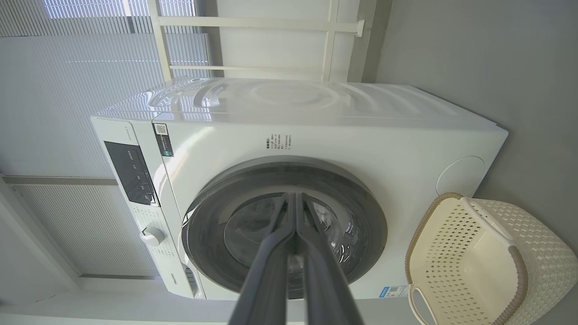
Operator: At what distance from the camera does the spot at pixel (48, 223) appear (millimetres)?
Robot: roughly 1349 millimetres
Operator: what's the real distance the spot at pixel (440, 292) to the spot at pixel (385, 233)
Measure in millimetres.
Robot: roughly 205 millimetres
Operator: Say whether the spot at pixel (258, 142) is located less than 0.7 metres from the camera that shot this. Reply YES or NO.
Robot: YES
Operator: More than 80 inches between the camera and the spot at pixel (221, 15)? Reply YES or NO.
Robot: NO
